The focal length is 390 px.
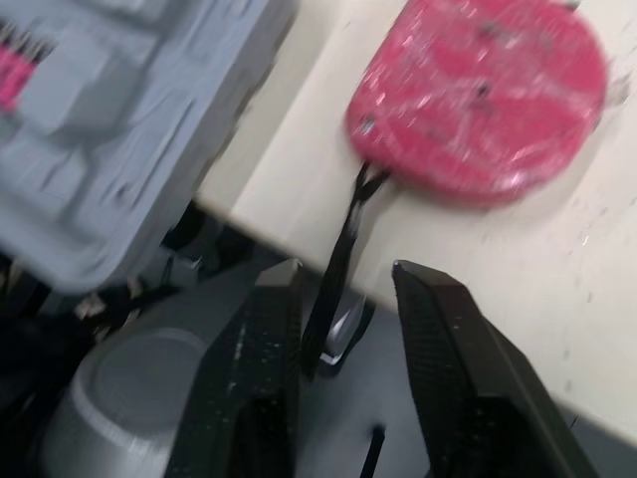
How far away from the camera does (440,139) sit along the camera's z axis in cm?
10.6

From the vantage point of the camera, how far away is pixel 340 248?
0.112 m

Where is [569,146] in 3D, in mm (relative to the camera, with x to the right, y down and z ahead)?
(65, -25, 99)

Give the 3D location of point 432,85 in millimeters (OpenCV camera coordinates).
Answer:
(32, -44, 107)

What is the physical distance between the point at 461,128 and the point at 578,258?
0.047m

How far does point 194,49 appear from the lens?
0.123 meters

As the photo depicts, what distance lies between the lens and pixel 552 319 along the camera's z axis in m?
0.103

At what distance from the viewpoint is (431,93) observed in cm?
10.7

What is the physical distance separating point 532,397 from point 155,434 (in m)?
0.172

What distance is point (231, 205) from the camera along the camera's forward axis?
0.397 feet

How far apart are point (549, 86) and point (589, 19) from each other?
0.026 metres

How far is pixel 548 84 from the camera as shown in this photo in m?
0.102

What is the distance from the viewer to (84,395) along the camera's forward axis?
0.176 meters

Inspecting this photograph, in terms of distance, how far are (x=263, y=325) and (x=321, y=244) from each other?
0.164 ft

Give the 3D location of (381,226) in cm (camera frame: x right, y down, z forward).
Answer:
(1.8, -0.5, 11.4)

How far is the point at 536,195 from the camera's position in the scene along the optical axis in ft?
0.349

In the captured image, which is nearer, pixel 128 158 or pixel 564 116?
pixel 564 116

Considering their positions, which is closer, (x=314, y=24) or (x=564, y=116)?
(x=564, y=116)

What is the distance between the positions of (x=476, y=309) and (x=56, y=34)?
0.512ft
